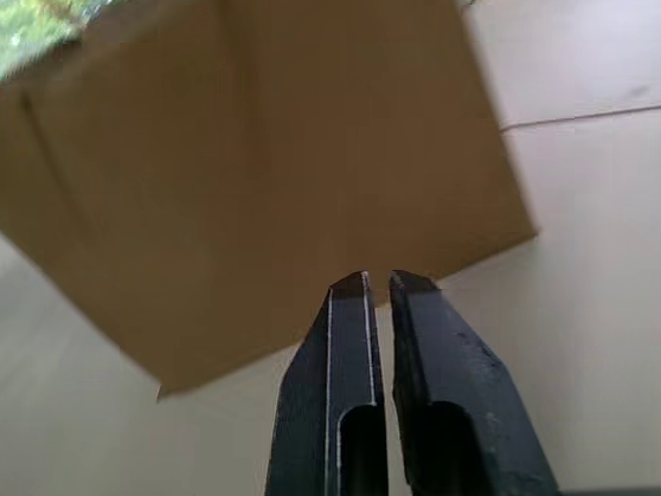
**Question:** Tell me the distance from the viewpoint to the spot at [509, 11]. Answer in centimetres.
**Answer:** 34.6 centimetres

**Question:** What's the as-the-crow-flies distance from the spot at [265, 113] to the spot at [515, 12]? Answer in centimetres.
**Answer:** 26.7 centimetres

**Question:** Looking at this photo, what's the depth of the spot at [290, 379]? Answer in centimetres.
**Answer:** 7.1 centimetres

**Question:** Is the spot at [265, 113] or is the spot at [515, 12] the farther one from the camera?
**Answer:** The spot at [515, 12]

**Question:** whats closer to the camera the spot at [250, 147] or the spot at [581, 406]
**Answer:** The spot at [581, 406]

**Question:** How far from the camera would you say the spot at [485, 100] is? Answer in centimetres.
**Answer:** 16.4 centimetres

